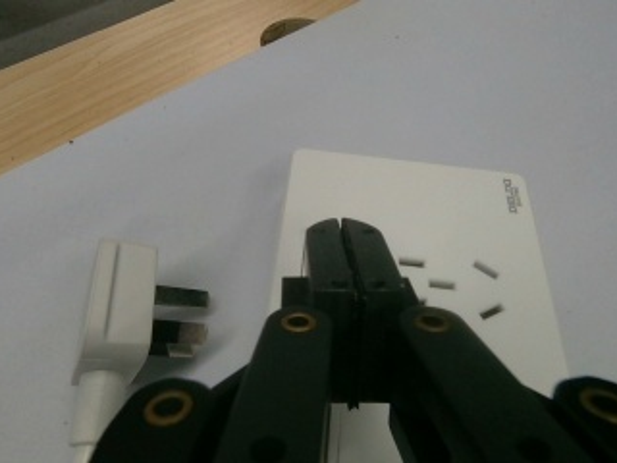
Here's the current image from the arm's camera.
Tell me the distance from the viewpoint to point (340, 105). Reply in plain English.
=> I'd estimate 0.200 m.
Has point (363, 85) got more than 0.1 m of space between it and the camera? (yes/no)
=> yes
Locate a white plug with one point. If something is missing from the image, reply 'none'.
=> (126, 311)
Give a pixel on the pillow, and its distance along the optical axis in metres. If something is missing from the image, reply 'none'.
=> none
